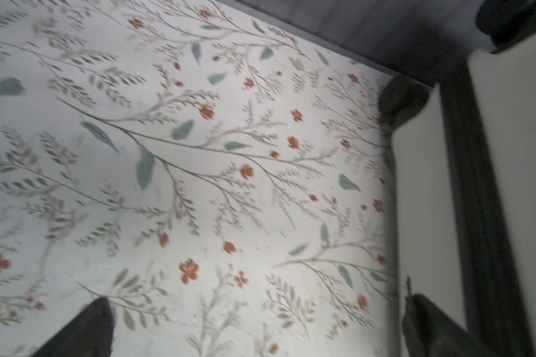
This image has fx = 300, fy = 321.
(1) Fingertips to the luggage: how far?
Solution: 240 mm
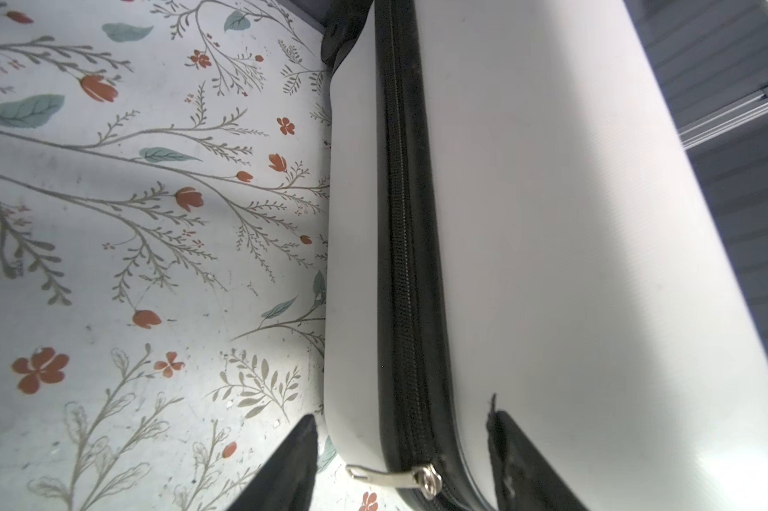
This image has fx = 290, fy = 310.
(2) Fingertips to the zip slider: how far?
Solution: 44 mm
